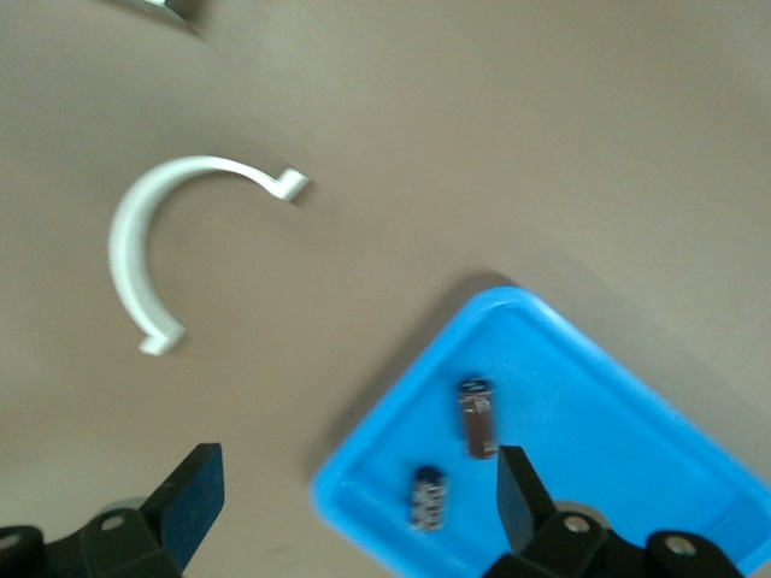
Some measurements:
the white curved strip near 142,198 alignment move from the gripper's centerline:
18cm to the left, then 12cm up
